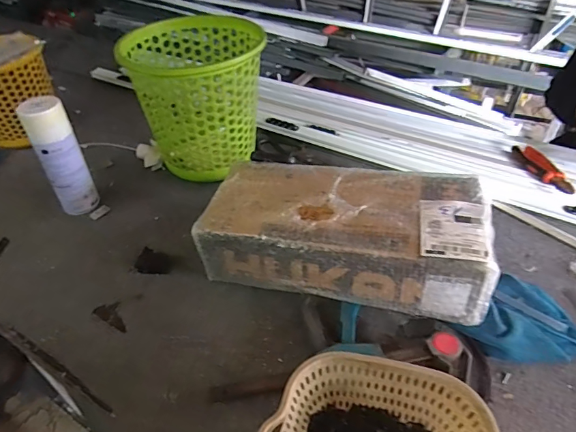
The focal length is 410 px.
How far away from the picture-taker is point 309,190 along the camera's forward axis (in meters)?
0.606

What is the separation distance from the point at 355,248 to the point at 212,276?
0.801 feet

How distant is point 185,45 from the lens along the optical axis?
846 mm

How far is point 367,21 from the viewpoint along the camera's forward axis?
7.479ft

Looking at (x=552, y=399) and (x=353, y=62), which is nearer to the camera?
(x=552, y=399)

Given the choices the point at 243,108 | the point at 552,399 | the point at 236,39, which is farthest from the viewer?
the point at 236,39

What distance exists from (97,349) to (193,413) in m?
0.177

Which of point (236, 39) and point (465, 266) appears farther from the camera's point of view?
point (236, 39)

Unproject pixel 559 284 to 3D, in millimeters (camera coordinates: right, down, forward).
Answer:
(400, 101, 628)

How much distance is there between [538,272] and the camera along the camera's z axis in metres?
0.647

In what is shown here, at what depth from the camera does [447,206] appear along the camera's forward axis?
0.543 m

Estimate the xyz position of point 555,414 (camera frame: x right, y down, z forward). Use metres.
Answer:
(0.305, 0.227, 0.487)

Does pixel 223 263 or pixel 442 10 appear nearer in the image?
pixel 223 263

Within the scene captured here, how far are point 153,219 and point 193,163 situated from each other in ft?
0.432

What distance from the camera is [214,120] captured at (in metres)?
0.718

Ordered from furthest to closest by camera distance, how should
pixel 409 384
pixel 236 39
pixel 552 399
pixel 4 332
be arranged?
pixel 236 39 > pixel 4 332 > pixel 552 399 > pixel 409 384

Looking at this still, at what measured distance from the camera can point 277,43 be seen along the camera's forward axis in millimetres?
2061

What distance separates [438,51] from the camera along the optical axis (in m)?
2.114

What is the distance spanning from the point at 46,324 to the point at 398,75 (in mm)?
1938

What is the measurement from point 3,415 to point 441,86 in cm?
240.2

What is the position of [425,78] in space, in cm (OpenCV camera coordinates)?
(65.9, -66.7, 202.8)

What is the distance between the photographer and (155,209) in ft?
2.538

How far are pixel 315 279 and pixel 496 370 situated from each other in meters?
0.248
